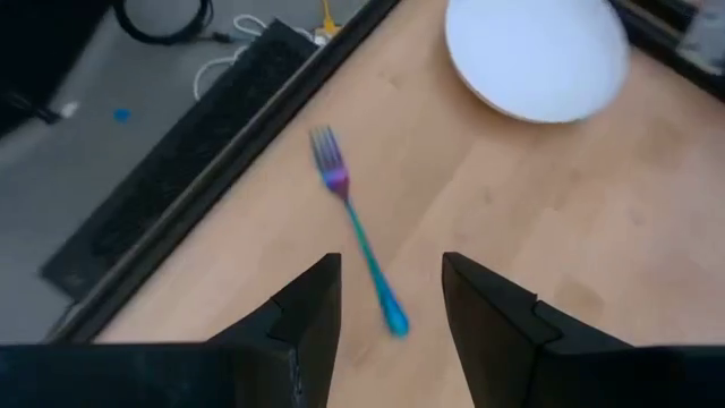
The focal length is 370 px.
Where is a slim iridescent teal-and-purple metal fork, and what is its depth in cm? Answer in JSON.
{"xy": [386, 304], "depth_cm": 32.0}
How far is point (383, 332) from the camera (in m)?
0.32
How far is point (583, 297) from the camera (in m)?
0.34
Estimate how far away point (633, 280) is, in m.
0.35
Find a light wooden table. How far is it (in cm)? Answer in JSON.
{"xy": [544, 227], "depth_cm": 35.4}
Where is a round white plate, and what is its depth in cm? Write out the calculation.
Position in the image: (538, 53)
Endpoints: (452, 61), (627, 61)
Apparent size = 627 − 452 = 175 px
Actual size ≈ 18.8 cm
Distance from the camera = focal length × actual size / apparent size = 370 × 18.8 / 175 = 39.7 cm
